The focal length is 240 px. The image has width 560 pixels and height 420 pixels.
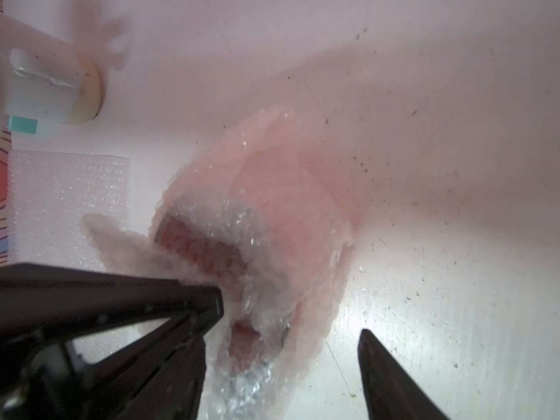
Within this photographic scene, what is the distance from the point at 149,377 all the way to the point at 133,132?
256 millimetres

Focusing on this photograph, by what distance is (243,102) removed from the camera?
0.206m

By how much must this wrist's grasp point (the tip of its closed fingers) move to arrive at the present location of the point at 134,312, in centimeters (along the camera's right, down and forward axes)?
(-6.4, -1.1, 0.5)

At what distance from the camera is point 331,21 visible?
169 mm

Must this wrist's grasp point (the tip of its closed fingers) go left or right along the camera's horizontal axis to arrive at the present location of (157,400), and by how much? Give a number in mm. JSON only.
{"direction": "left", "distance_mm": 36}

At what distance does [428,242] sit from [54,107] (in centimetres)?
38.5

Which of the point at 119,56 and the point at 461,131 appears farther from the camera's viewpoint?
the point at 119,56

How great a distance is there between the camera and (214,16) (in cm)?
21.6

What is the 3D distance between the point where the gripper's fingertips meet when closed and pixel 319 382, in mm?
129

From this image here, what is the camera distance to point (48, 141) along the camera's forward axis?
0.378m

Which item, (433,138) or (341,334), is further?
(341,334)

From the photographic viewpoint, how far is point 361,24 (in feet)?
0.525

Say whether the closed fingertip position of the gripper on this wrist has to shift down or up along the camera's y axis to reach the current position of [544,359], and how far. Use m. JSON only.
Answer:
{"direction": "down", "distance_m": 0.027}

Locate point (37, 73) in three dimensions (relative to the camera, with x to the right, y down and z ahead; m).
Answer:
(-0.236, -0.124, 0.235)

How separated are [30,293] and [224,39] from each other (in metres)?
0.216

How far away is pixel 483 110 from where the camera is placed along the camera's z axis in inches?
5.24

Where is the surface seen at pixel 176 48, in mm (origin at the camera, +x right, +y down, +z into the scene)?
(-103, -151, 240)

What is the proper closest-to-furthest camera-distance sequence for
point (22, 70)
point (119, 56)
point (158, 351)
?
1. point (158, 351)
2. point (22, 70)
3. point (119, 56)

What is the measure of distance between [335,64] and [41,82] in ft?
0.948

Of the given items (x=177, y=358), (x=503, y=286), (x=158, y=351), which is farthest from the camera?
(x=503, y=286)

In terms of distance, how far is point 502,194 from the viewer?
0.430 feet

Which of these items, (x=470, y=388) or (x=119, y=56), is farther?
(x=119, y=56)

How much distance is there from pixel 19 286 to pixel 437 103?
0.706 feet

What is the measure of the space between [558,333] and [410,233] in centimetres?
8.6

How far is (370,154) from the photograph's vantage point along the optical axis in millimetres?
162

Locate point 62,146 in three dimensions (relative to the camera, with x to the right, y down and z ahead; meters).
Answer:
(-0.324, -0.088, 0.358)

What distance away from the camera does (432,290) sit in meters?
0.150
